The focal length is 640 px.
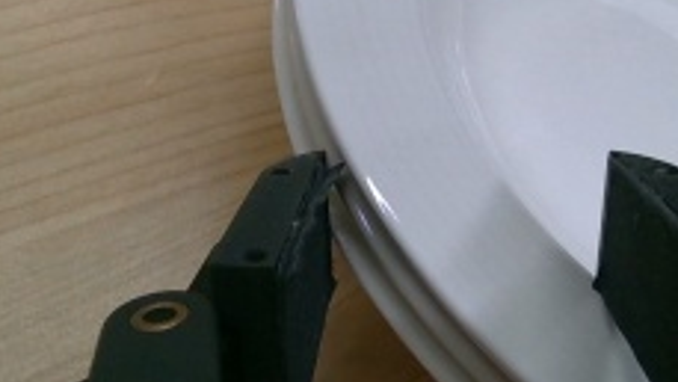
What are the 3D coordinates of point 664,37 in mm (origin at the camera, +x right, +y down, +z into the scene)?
(102, -48, 190)

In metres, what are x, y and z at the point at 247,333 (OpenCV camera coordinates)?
(-0.010, 0.016, 0.073)

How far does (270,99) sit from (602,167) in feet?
0.289

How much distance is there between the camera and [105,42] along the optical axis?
16.2 centimetres

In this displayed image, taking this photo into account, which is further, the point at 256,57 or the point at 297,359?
the point at 256,57

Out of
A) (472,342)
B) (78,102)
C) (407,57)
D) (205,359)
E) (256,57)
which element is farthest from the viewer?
(256,57)

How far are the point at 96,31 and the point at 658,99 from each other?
0.507ft

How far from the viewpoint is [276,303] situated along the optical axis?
7.2 cm

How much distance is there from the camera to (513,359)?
0.086 metres

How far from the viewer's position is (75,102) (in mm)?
152

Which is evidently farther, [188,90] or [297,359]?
[188,90]

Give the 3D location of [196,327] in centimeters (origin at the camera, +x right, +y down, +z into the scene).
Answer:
(-1.4, 1.4, 6.9)

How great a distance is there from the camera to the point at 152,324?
70 mm

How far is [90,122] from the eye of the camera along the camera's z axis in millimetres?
150

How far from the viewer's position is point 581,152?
0.163 m

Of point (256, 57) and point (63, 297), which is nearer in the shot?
point (63, 297)

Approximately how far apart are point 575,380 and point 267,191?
0.049 metres

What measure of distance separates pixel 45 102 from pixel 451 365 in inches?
4.28

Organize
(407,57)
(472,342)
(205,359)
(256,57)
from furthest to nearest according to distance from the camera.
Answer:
(256,57), (407,57), (472,342), (205,359)

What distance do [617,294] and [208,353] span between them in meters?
0.057

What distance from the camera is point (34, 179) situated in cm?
14.0

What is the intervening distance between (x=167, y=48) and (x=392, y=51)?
78mm

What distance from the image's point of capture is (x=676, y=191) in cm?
8.0
